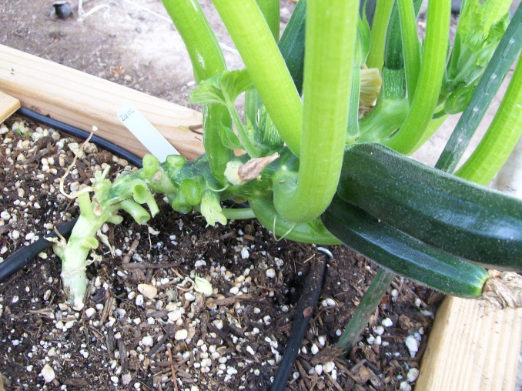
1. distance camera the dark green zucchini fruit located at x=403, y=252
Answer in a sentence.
Seen from the camera, the dark green zucchini fruit located at x=403, y=252 lies at a depth of 63.3cm.
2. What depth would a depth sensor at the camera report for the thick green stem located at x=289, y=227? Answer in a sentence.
Seen from the camera, the thick green stem located at x=289, y=227 lies at a depth of 74.3cm.
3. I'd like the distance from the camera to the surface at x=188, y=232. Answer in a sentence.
Relative to the camera, the surface at x=188, y=232 sits at a depth of 85.9cm.
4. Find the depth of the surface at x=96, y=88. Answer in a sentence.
From where the picture was taken, the surface at x=96, y=88 is about 93.2cm away.
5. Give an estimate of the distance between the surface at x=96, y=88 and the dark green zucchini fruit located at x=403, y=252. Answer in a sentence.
As the crow flies, the surface at x=96, y=88 to the dark green zucchini fruit located at x=403, y=252 is 48.2cm.
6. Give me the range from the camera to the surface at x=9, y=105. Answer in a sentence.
The range from the camera to the surface at x=9, y=105 is 91.7cm.
